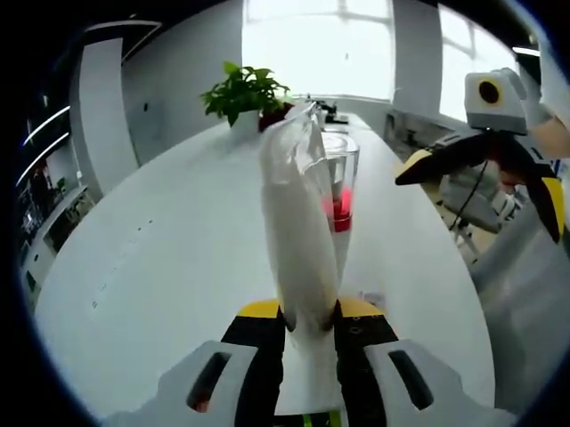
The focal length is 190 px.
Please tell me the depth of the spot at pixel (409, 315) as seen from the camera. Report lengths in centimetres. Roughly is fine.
17 cm
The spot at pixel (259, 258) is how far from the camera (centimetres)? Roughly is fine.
24 cm
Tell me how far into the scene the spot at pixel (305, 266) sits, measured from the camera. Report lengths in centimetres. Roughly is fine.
7 cm
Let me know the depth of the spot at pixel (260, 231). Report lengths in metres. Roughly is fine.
0.28 m
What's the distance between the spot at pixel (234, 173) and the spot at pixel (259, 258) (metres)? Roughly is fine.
0.31 m
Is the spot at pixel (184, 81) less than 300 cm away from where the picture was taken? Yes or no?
yes
